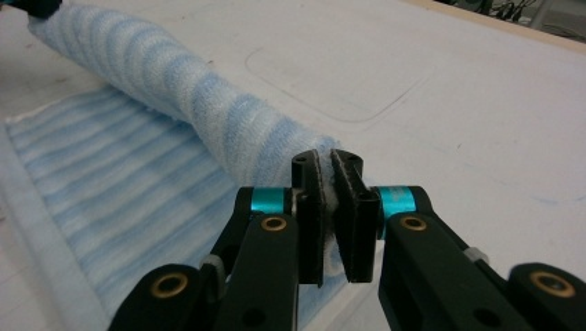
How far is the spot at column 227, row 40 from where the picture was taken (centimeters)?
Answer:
31.6 centimeters
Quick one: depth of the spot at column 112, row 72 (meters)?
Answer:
0.200 meters
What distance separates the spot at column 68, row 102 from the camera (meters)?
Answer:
0.248 meters
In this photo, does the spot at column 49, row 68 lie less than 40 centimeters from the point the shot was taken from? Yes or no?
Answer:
yes
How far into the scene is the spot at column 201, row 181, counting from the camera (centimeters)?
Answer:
19.0 centimeters
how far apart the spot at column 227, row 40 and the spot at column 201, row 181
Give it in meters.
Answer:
0.190 meters
